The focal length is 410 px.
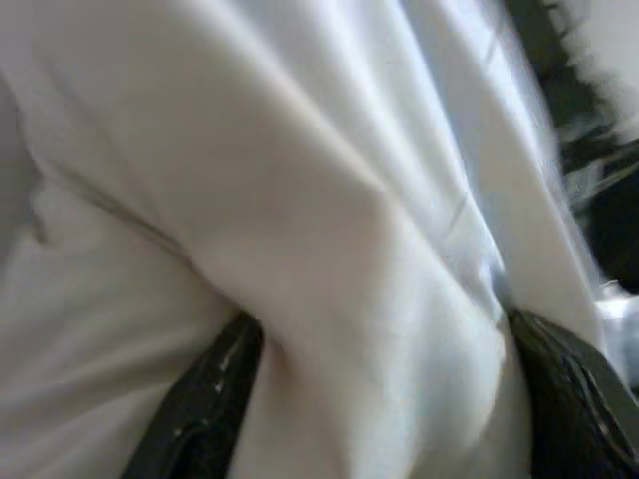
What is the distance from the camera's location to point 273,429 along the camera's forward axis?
0.078 meters

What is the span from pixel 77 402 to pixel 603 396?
4.08 inches

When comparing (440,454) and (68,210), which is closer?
(440,454)

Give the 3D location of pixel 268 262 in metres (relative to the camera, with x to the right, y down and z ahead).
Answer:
(-0.012, 0.005, 0.085)

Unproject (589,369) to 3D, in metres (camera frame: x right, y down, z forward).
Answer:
(0.048, 0.024, 0.074)

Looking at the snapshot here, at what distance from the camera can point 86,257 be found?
3.84 inches

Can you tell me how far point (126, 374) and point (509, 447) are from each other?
0.083 m

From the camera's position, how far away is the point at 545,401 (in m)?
0.083

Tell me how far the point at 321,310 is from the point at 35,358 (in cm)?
6.6

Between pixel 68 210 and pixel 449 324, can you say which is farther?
pixel 68 210

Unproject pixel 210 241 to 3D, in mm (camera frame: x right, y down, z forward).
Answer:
(-26, 0, 92)

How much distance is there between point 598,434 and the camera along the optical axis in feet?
0.256

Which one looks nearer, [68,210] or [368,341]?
[368,341]

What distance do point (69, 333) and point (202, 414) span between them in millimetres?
43

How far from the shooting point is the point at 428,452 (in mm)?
74

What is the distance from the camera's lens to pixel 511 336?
0.089 meters

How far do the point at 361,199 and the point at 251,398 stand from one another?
4.5 centimetres

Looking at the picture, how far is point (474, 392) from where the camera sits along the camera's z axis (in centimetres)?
8.0

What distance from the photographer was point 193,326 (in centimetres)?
9.5

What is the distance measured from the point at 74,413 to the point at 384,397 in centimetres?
6.8

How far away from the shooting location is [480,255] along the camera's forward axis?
0.321 feet
